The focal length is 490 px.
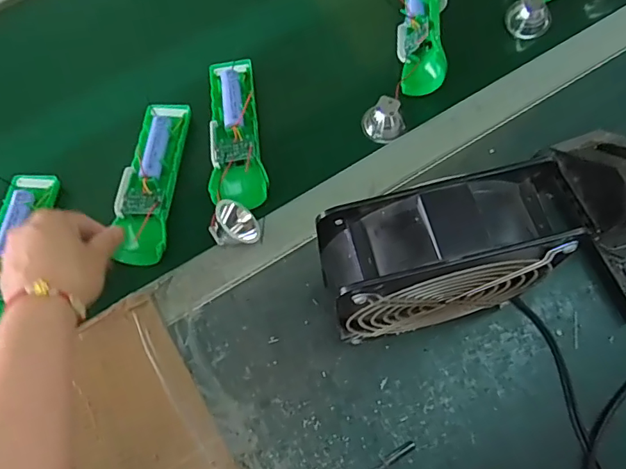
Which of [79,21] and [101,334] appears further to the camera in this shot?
[79,21]

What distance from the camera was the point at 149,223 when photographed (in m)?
0.43

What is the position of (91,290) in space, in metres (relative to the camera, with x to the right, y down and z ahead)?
(-0.159, 0.041, 0.357)

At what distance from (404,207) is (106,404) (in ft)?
0.91

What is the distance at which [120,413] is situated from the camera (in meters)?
0.38

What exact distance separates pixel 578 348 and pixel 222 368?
0.28 metres

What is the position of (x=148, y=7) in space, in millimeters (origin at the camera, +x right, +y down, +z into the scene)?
(-268, -367, 829)

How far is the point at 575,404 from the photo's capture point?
365 mm

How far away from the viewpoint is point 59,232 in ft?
1.16

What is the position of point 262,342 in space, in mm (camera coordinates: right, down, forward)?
(-41, 88, 398)

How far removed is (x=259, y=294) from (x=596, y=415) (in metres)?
0.28

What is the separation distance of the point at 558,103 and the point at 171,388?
1.502 feet

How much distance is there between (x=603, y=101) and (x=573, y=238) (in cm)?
30.5

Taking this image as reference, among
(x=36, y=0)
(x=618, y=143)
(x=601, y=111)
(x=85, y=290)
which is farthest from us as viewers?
(x=36, y=0)

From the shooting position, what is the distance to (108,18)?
0.82 meters

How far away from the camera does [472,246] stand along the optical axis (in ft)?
0.88

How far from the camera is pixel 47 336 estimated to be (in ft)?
0.95

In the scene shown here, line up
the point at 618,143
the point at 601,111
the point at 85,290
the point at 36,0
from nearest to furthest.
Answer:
the point at 85,290 < the point at 618,143 < the point at 601,111 < the point at 36,0

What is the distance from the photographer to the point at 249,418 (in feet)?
1.23

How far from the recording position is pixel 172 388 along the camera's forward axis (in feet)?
1.26

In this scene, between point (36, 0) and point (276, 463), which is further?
point (36, 0)

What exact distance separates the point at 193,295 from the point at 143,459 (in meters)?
0.13

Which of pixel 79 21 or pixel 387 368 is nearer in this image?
pixel 387 368
